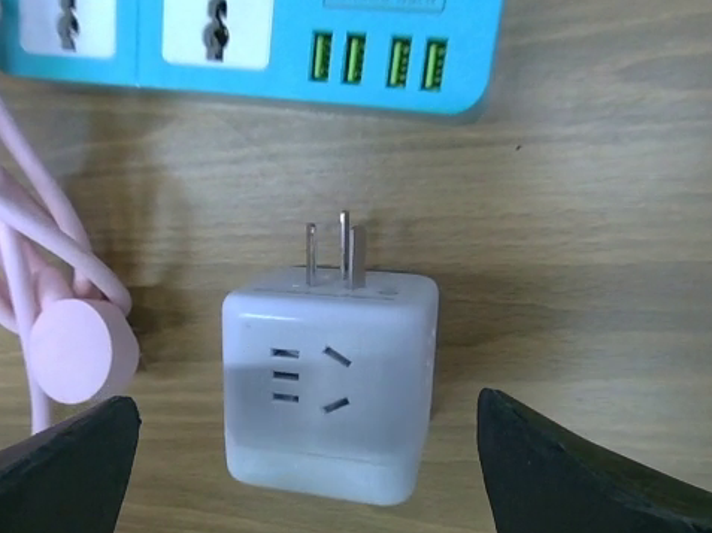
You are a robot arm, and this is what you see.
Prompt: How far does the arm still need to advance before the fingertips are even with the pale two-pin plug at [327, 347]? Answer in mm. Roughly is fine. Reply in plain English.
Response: Close to 15 mm.

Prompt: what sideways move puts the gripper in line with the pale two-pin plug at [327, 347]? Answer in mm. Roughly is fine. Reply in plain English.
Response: That's 6 mm right.

